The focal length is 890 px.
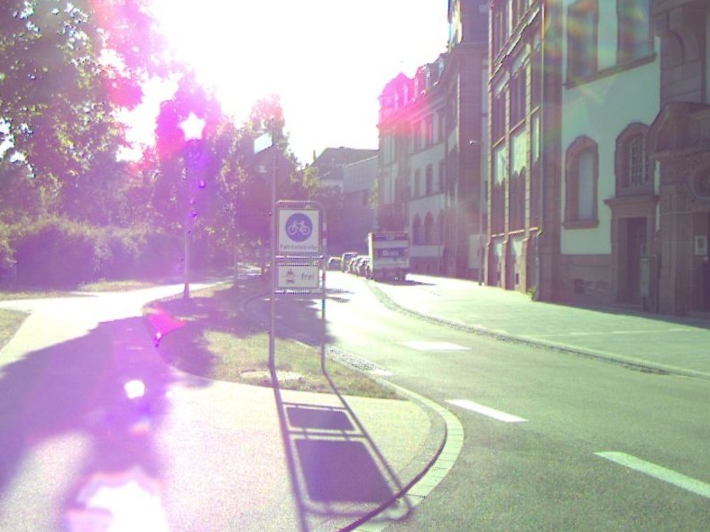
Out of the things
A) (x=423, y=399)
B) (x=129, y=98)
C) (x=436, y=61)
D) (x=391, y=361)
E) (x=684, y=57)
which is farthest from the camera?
(x=436, y=61)

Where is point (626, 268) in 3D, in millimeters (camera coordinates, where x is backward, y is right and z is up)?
(-27561, 7586, -39)

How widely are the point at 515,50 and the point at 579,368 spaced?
2858 centimetres

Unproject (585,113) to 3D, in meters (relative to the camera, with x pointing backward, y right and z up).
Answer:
(-28.90, 6.85, 4.53)

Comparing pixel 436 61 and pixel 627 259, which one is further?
pixel 436 61

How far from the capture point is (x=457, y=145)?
62.9 m

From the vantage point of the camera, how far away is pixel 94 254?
3460cm

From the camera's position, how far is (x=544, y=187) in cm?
3077

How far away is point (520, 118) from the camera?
1487 inches

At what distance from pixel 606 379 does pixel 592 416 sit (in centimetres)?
286

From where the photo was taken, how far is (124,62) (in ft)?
53.9

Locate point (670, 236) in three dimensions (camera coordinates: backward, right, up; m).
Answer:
(-24.07, 7.67, 0.72)

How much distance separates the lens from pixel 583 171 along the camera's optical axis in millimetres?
29517

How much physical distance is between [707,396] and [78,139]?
1273cm

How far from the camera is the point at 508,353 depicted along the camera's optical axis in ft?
46.3

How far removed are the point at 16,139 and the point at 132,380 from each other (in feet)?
35.1

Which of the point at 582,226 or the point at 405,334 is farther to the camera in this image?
the point at 582,226

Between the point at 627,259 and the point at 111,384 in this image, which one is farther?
the point at 627,259

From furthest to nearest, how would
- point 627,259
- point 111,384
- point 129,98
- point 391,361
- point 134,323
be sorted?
point 627,259 → point 129,98 → point 134,323 → point 391,361 → point 111,384

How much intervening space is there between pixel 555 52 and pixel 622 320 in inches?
515

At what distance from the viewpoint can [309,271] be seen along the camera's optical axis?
40.2 ft

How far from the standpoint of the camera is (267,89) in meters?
47.4

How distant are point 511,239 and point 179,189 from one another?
751 inches
